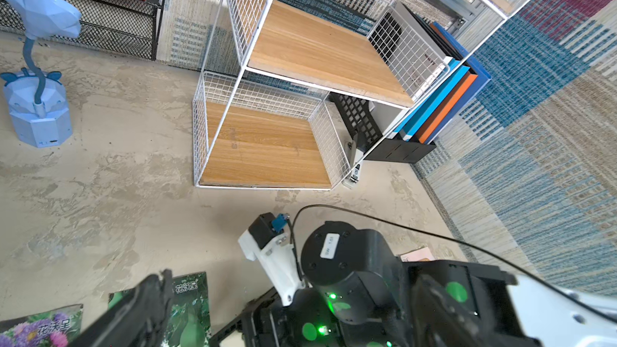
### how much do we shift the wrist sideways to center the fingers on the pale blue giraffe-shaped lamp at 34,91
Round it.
left by 32 centimetres

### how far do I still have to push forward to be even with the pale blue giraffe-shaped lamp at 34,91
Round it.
~25 centimetres

